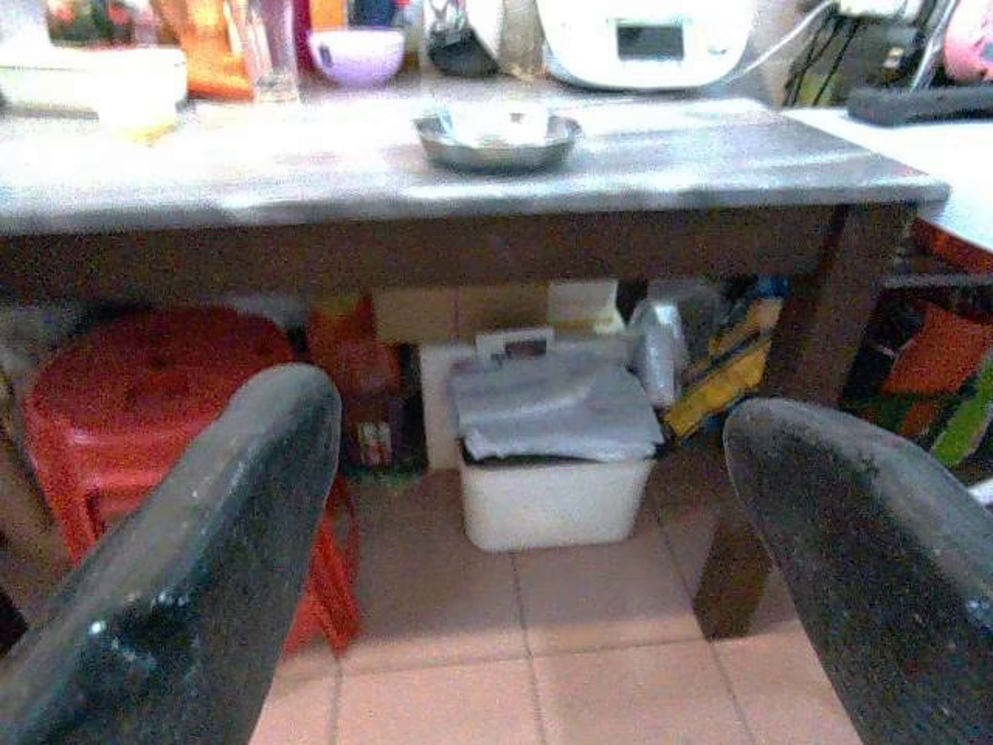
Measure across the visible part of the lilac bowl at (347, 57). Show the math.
Real size ≈ 12.3 cm
Edges: (312, 57), (402, 57)
Size in pixels = 402 − 312 = 90 px
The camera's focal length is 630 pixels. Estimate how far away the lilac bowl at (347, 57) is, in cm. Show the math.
Distance = focal length × real size / size in pixels = 630 × 12.3 / 90 = 86.1 cm
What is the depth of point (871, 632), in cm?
7.0
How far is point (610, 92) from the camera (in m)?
0.86
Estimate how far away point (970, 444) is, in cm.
114.7
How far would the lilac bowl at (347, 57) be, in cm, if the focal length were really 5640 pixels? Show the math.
Distance = focal length × real size / size in pixels = 5640 × 12.3 / 90 = 770.8 cm
